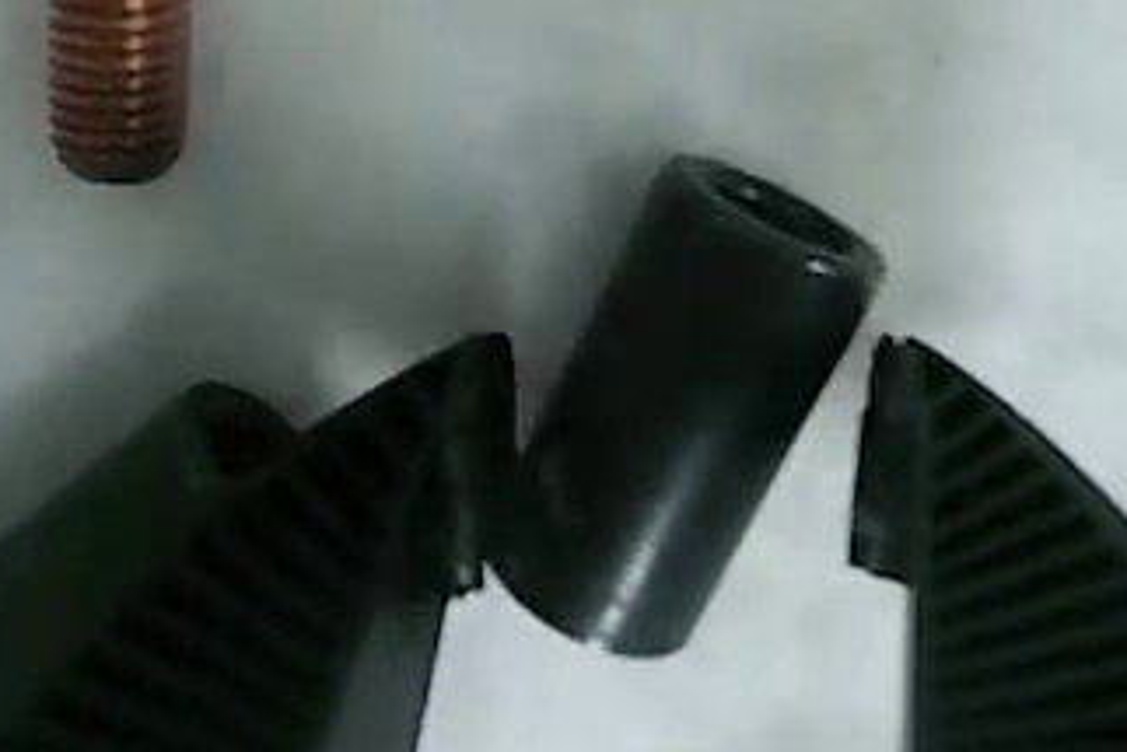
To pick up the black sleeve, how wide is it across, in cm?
1.7

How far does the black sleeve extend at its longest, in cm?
3.6

